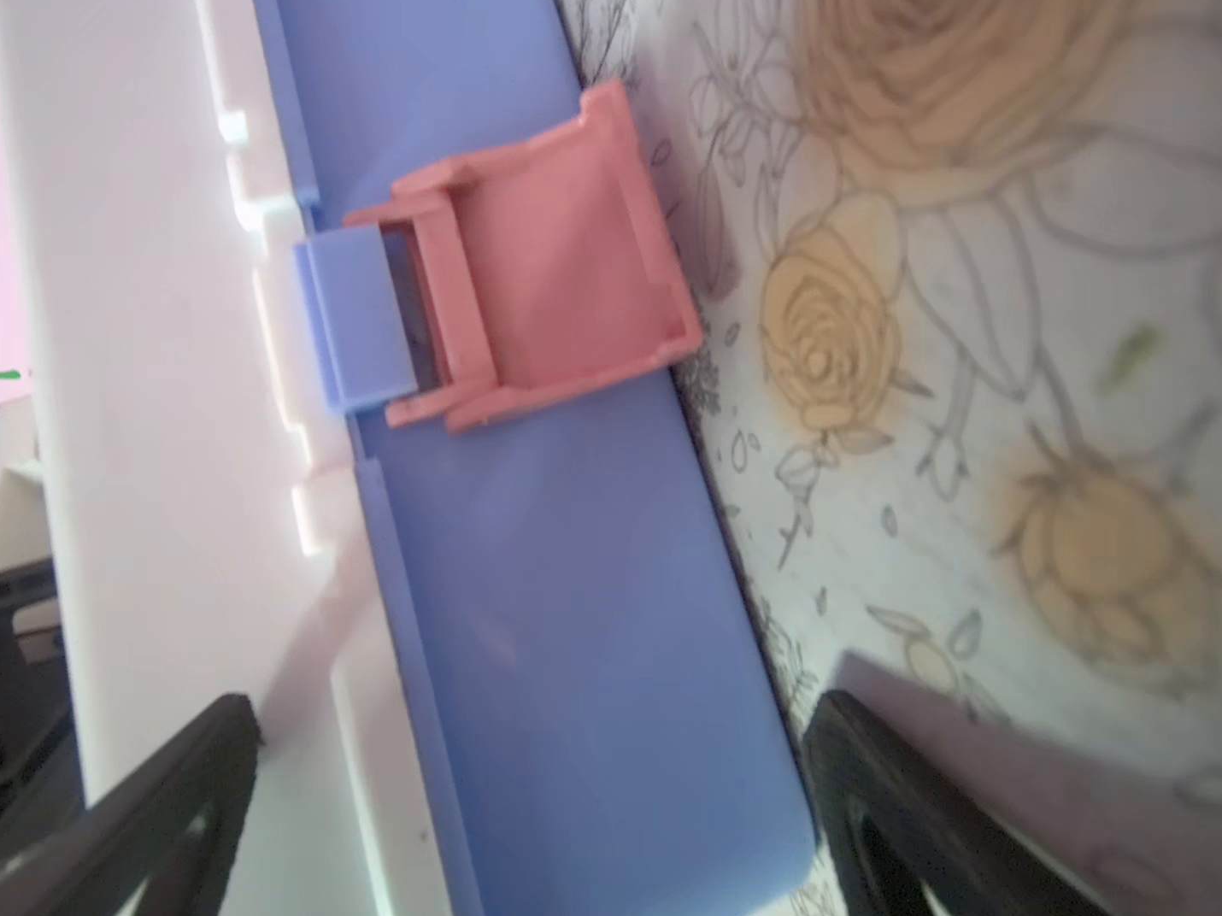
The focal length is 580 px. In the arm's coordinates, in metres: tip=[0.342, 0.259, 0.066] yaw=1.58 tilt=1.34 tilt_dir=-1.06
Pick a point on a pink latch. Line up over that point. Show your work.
Pink latch: at (549, 273)
Where the gripper would land: (529, 728)
Offset right in the image ~ -0.065 m, ignoring height (the point only appears right of the landing spot because of the viewpoint)
Offset up in the image ~ 0.030 m
Image right, in the arm's axes = (cos(yaw), sin(yaw)) = (cos(1.58), sin(1.58)) = (-0.009, 1.000)
Image up, in the arm's axes = (-sin(yaw), cos(yaw)) = (-1.000, -0.009)
Move = offset right * image right + offset up * image up = -0.065 * (-0.009, 1.000) + 0.030 * (-1.000, -0.009) = (-0.029, -0.065) m
Goal = tip + move = (0.342, 0.259) + (-0.029, -0.065) = (0.313, 0.194) m
Distance to move = sqrt((-0.029)**2 + (-0.065)**2) = 0.071 m
Lined up to begin with (within 0.02 m)? 0.071 >= 0.02, so no
